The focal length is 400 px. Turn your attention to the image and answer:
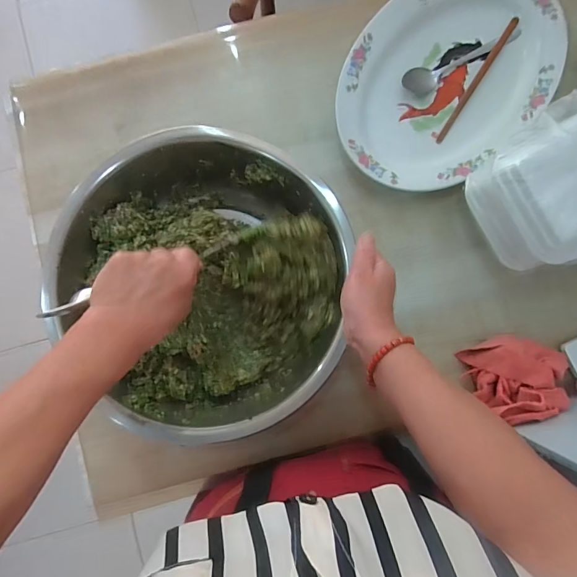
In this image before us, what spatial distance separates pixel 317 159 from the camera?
0.56 m

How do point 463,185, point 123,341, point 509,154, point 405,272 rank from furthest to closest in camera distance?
point 405,272 → point 463,185 → point 509,154 → point 123,341

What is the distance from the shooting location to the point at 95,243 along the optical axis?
0.49m

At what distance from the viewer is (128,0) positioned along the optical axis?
153.7 centimetres

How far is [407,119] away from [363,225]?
0.16 meters

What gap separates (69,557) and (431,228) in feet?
2.06

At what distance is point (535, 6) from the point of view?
540 millimetres

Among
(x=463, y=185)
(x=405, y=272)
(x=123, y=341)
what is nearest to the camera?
(x=123, y=341)

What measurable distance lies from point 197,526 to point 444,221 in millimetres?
449

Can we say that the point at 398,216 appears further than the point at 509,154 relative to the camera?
Yes

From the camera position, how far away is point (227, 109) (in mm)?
592

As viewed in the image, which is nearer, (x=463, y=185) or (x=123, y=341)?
(x=123, y=341)

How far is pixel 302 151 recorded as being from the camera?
1.829ft

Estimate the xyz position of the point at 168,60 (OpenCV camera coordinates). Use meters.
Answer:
(-0.177, -0.334, 0.582)

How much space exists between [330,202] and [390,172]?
12.3 centimetres

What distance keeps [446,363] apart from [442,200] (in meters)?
0.22

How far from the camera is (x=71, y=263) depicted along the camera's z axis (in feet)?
1.54

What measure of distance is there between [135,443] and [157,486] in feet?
0.22

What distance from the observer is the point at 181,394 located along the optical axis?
47.5 centimetres

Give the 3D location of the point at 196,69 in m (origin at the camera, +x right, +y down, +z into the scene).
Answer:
(-0.137, -0.325, 0.590)

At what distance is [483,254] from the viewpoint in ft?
1.68

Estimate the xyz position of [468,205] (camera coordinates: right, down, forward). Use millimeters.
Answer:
(230, -107, 508)

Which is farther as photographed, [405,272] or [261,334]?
[405,272]
